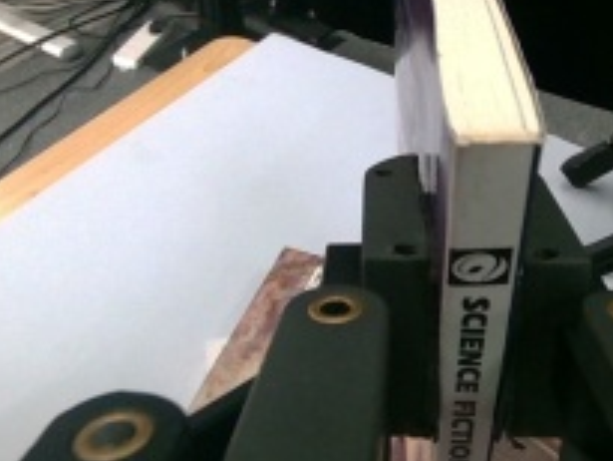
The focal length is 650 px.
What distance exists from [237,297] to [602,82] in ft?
3.460

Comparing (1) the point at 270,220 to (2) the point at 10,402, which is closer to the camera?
(2) the point at 10,402

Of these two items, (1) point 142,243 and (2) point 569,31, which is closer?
(1) point 142,243

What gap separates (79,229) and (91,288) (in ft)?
0.182

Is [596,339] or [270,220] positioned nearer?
[596,339]

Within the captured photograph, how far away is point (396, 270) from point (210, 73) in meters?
0.575

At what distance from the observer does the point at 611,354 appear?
0.064 metres

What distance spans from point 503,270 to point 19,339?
383mm

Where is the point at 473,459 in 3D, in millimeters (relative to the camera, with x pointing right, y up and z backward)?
(24, -32, -89)

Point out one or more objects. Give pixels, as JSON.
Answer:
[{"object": "magazine", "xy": [476, 163]}]

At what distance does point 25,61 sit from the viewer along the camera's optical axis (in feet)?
5.949

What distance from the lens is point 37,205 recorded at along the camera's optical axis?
481 mm

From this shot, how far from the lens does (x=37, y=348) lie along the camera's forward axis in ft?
1.297

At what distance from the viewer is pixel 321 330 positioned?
0.236 ft

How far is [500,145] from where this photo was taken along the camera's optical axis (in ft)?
0.201

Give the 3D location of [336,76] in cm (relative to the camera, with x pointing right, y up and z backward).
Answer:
(2.9, 13.9, -58.5)

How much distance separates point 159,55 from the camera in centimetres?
180.8

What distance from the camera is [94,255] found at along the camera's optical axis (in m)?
0.444
